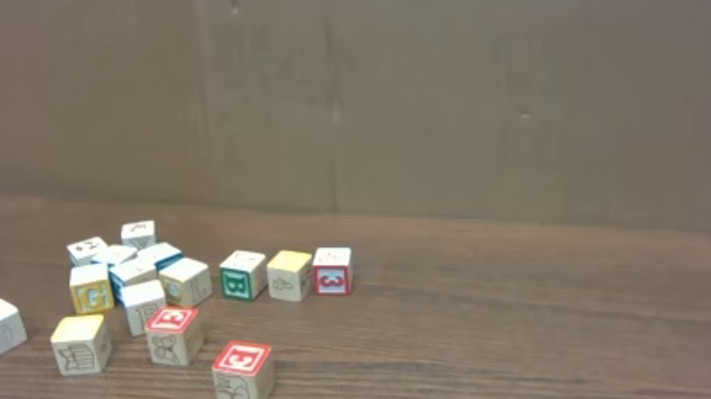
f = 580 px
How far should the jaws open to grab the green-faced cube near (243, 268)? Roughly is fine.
The real-world width of the green-faced cube near (243, 268) is close to 4 cm.

